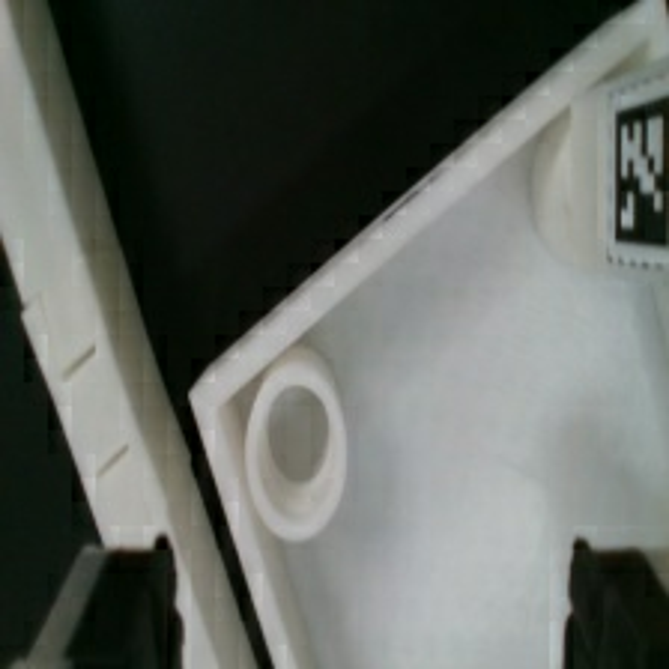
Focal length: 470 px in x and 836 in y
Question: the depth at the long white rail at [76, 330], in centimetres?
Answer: 14.4 cm.

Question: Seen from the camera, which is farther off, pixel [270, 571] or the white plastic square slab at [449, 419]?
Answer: The white plastic square slab at [449, 419].

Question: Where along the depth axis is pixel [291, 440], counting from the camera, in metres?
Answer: 0.176 m.

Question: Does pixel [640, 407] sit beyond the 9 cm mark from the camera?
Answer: Yes.

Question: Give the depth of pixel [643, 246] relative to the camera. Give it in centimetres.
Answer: 12.4 cm.

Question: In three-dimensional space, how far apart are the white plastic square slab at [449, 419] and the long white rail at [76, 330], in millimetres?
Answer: 129 mm.

